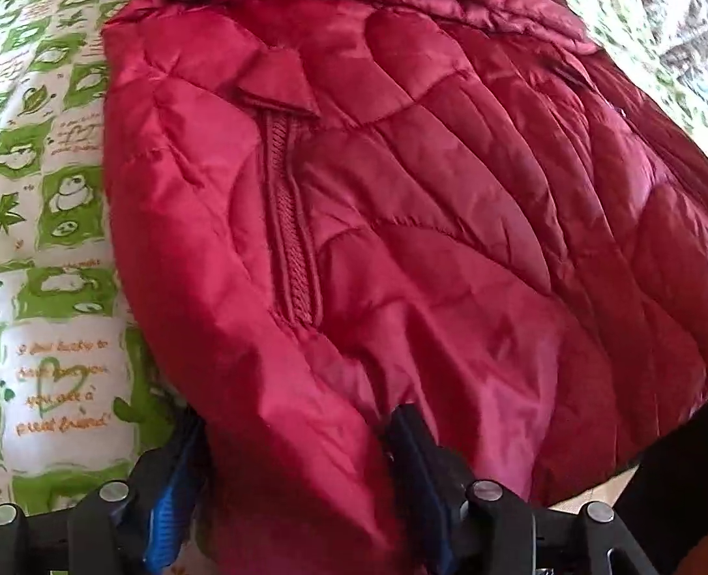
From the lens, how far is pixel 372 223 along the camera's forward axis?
0.170 metres

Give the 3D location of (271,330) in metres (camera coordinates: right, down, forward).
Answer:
(-0.021, 0.011, 0.101)

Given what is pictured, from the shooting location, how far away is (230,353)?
93mm

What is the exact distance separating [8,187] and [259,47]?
0.156 meters

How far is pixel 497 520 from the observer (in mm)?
66

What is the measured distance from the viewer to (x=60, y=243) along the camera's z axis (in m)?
0.148

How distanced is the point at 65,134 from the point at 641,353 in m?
0.348

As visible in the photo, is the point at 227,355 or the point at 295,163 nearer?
the point at 227,355

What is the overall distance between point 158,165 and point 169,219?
26mm

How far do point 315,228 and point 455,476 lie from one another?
108 millimetres

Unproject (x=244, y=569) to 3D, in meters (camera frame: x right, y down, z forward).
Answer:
(-0.027, 0.076, 0.086)

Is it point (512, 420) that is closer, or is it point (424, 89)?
point (512, 420)

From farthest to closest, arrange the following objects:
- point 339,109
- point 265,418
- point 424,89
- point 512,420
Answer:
point 424,89 > point 339,109 > point 512,420 > point 265,418

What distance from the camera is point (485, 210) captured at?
0.190 metres

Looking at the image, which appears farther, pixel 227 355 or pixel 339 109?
pixel 339 109

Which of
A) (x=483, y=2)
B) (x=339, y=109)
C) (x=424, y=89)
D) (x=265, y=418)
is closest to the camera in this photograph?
(x=265, y=418)

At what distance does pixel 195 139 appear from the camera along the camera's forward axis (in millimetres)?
139

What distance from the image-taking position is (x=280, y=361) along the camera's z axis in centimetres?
9.7

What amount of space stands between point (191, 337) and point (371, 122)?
14.0cm

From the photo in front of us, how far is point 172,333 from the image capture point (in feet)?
0.325

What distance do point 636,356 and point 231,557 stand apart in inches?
8.89

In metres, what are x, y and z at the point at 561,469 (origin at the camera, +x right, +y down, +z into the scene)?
(0.107, 0.088, 0.166)

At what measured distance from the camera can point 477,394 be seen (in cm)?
14.4
